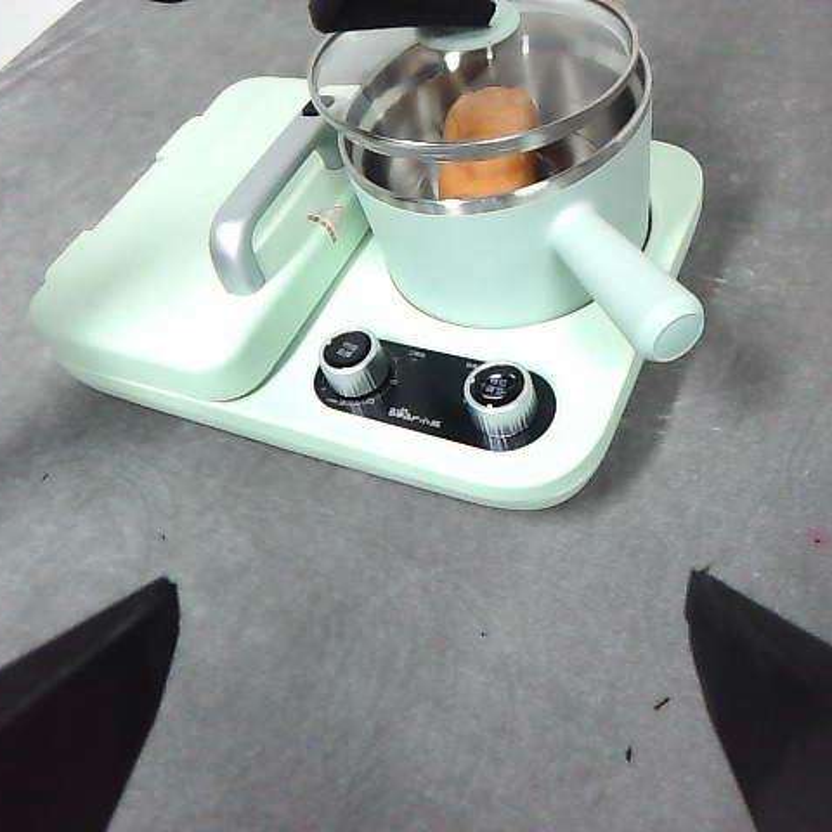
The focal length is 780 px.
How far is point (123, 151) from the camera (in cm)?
72.8
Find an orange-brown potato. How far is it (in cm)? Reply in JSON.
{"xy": [493, 111], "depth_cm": 37.8}
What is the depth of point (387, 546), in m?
0.415
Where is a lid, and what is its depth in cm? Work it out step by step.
Position in the image: (385, 85)
Opposite edges: (319, 110), (638, 53)
Size in the image = sqrt((638 - 319)^2 + (110 - 53)^2) = 324 px
True size ≈ 15.4 cm
Distance = focal length * true size / size in the image = 780 * 15.4 / 324 = 37.1 cm
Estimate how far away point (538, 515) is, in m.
0.406
